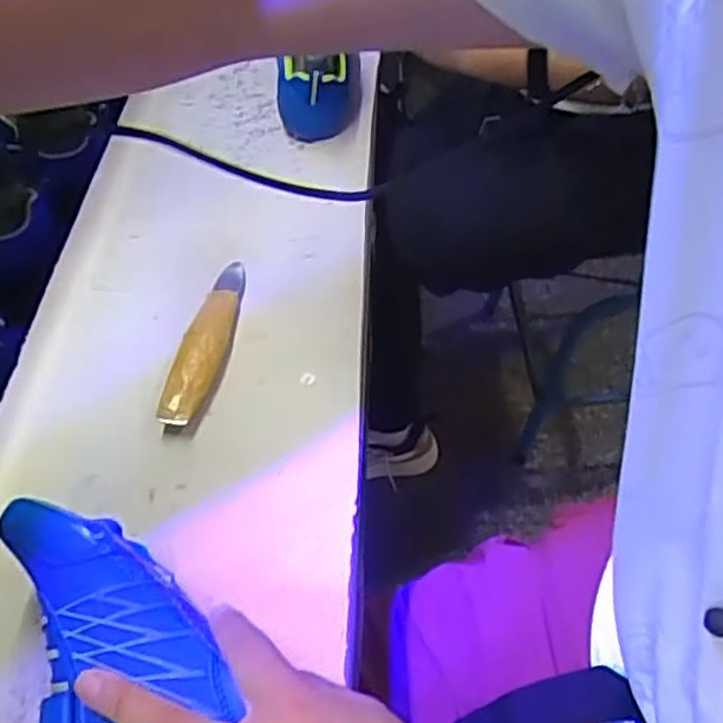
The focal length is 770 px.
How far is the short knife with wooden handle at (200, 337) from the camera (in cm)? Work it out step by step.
Opposite edges: (238, 262), (168, 431)
Actual size ≈ 13.8 cm
Size in pixels = √((238 - 168)² + (431 - 262)²) = 183 px
Depth = focal length · actual size / size in pixels = 770 · 13.8 / 183 = 58.1 cm
